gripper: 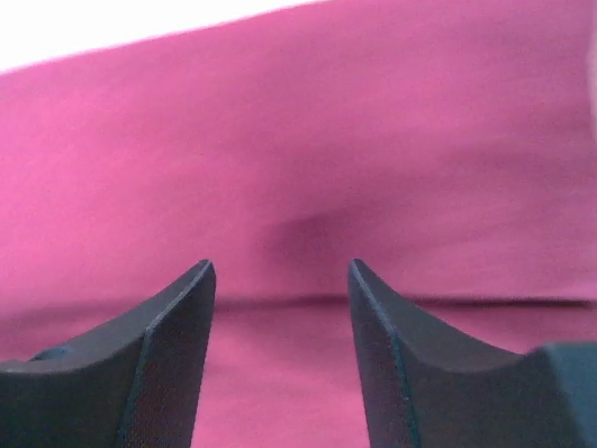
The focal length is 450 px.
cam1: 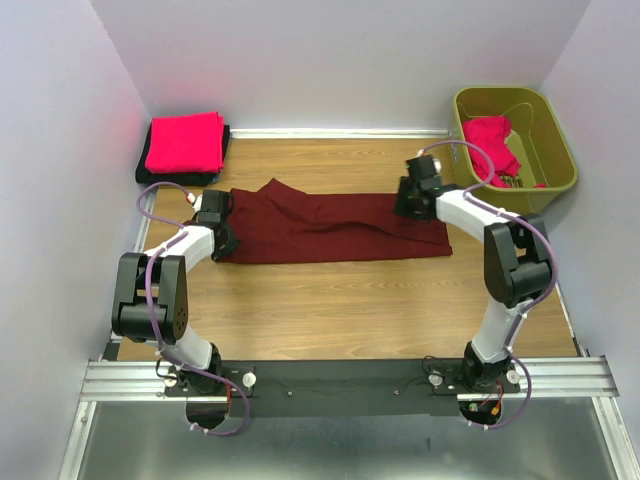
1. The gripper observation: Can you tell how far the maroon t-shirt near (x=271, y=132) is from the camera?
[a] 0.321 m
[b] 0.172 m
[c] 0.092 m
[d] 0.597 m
[b]
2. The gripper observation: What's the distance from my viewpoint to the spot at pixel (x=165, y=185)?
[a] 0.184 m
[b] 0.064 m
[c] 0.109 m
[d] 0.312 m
[a]
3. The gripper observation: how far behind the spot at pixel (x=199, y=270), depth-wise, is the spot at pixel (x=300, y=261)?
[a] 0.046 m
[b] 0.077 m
[a]
